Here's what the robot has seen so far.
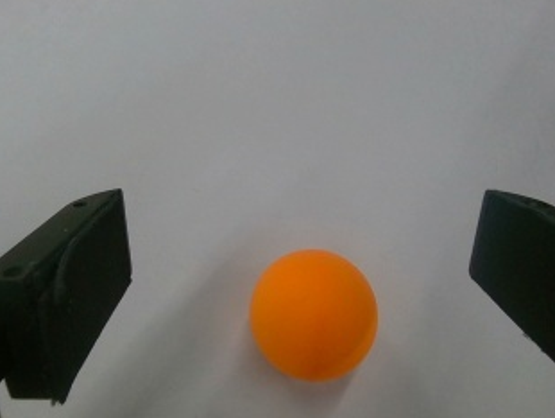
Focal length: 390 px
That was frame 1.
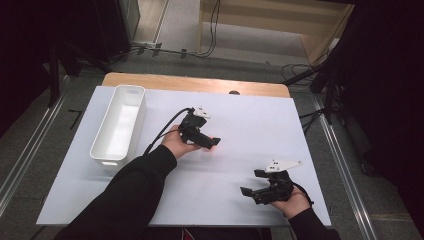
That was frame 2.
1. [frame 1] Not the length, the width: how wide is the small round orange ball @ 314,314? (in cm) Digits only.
3.8
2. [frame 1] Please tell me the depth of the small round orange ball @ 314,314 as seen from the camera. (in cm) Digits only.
10.9
